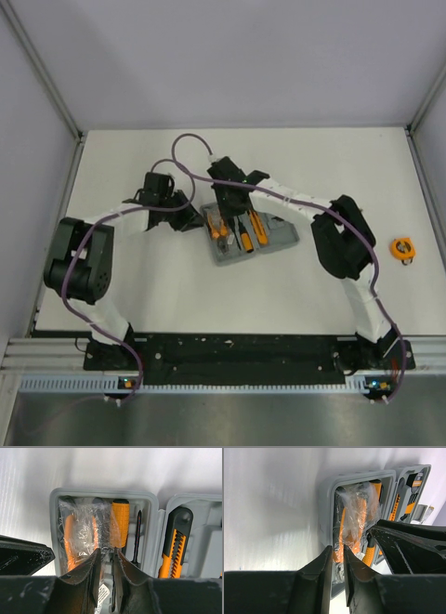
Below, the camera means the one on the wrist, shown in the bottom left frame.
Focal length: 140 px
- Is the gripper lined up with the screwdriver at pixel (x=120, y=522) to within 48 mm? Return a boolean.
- True
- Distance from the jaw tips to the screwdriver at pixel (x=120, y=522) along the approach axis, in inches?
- Around 0.9 in forward.
